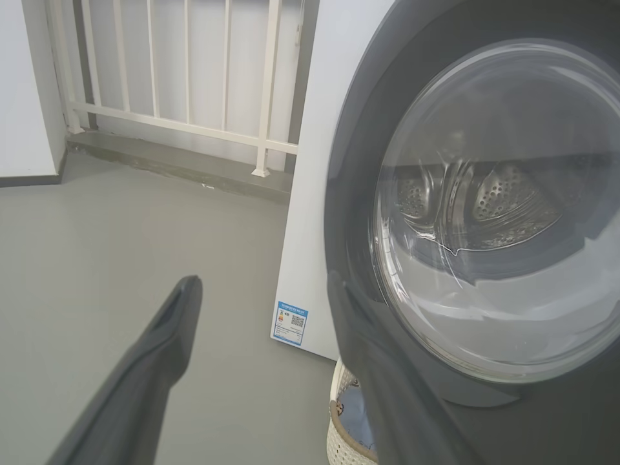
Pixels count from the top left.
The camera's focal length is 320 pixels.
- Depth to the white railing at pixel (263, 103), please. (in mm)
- I'd estimate 1203 mm.
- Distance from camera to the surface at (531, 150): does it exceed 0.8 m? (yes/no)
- no
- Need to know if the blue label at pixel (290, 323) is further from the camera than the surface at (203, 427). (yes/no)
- yes
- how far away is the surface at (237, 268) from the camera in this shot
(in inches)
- The surface at (237, 268) sits about 37.5 in away.
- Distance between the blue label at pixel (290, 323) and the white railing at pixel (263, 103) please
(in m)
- Around 0.871 m, point to point.
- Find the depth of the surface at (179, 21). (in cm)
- Approximately 114.3 cm.
